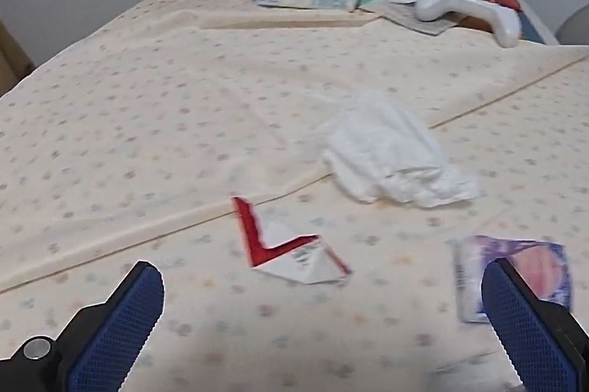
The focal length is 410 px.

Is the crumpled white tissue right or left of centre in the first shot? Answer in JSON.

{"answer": "right"}

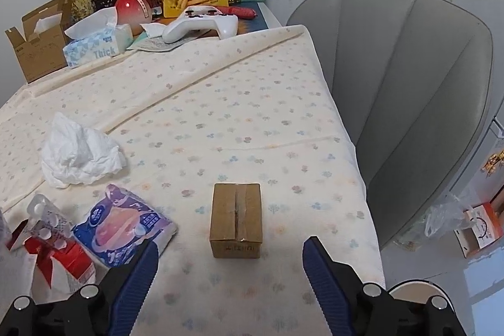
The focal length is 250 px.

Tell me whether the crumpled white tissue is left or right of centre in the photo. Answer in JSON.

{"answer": "left"}

